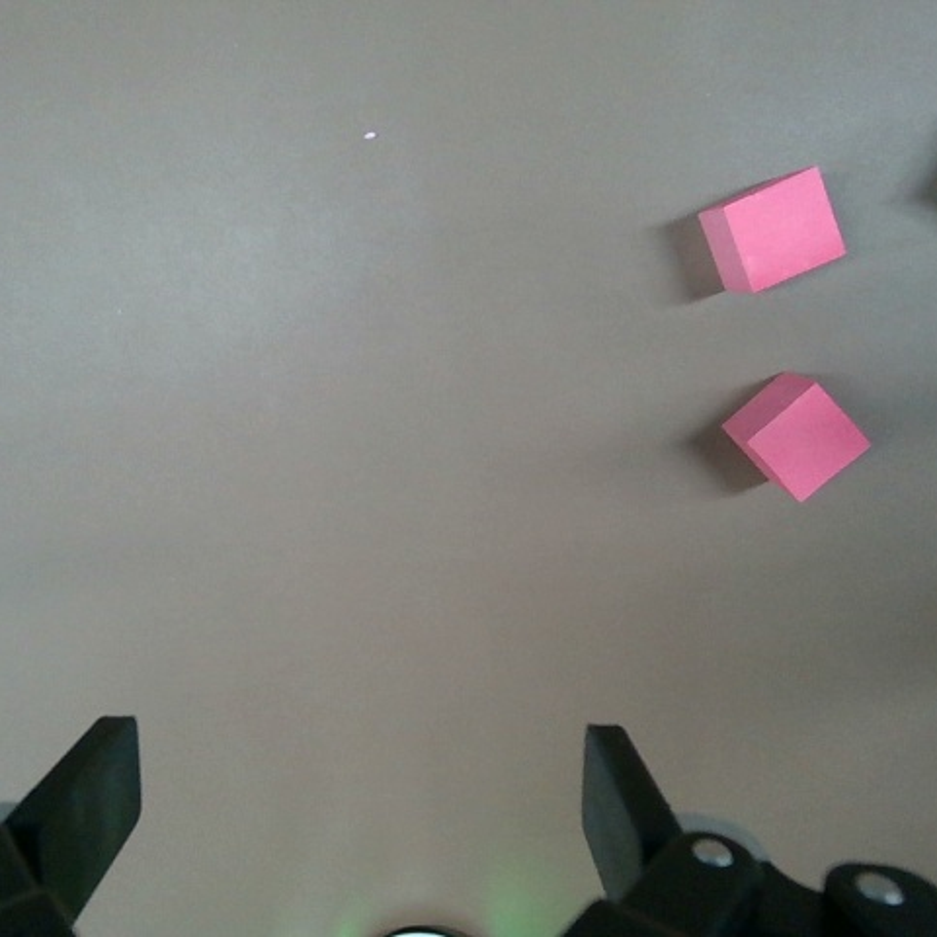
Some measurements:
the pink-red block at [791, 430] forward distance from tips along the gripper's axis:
35.2 centimeters
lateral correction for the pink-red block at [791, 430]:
right by 26.8 centimeters
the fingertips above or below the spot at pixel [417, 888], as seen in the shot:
above
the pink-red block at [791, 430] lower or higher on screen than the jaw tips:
higher
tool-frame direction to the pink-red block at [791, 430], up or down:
up
